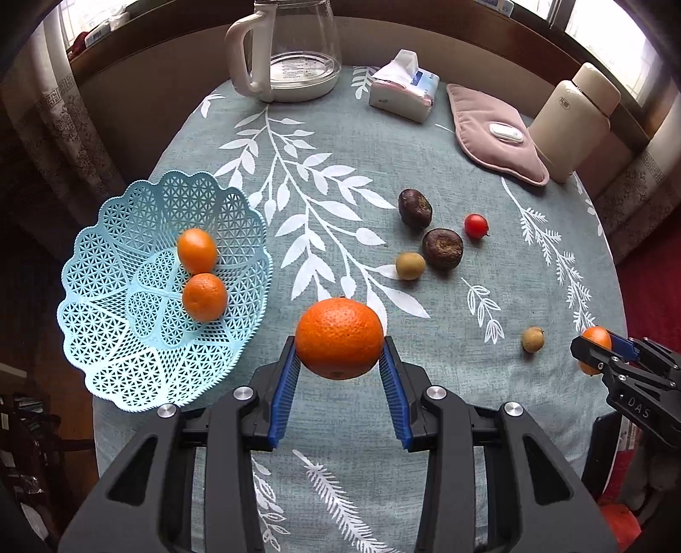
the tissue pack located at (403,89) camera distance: 0.299 meters
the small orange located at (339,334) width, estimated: 0.036 meters
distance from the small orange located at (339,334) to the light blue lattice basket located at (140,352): 0.201 meters
